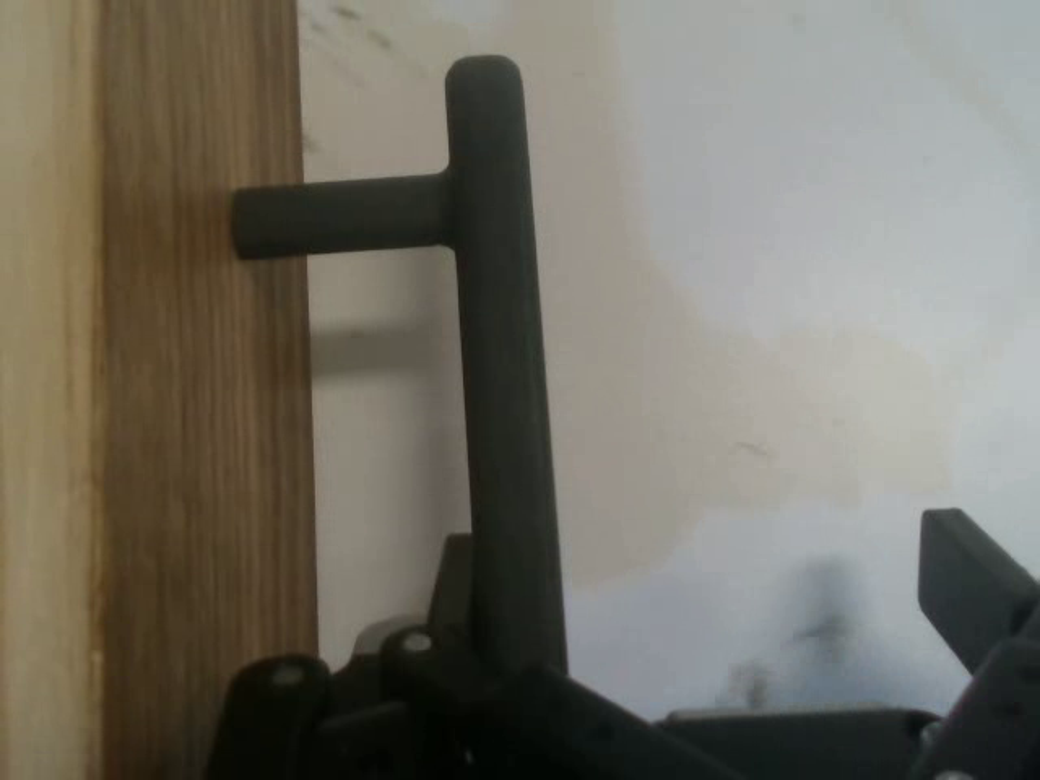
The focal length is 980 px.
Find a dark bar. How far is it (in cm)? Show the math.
Location: (398, 212)
Edge pixels: (338, 183), (343, 251)
Apparent span = sqrt((343 - 338)^2 + (251 - 183)^2) = 68 px
Actual span: about 1.2 cm
Depth = focal length * actual span / apparent span = 980 * 1.2 / 68 = 17.3 cm
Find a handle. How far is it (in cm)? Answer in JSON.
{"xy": [507, 454], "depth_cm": 15.8}
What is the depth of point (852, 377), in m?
0.240
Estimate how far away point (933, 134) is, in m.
0.252
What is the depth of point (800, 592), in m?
0.229
